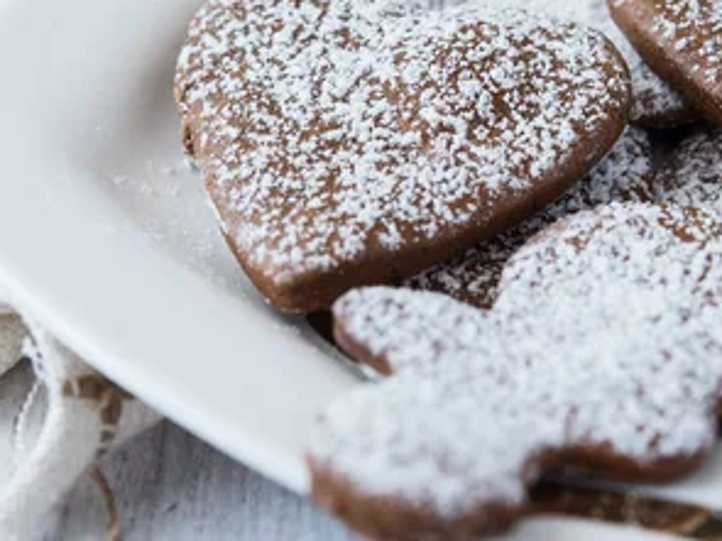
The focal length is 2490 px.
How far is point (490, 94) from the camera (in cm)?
34.0
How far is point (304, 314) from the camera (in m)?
0.33
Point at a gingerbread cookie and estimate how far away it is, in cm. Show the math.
Pixel: (383, 130)
Endpoints: (187, 140), (627, 106)
Span in the image = √((627 − 187)² + (140 − 106)²) = 441 px
Physical span ≈ 6.0 cm
Distance from the camera = focal length × physical span / span in the image = 2490 × 6.0 / 441 = 33.9 cm
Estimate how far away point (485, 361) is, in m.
0.31
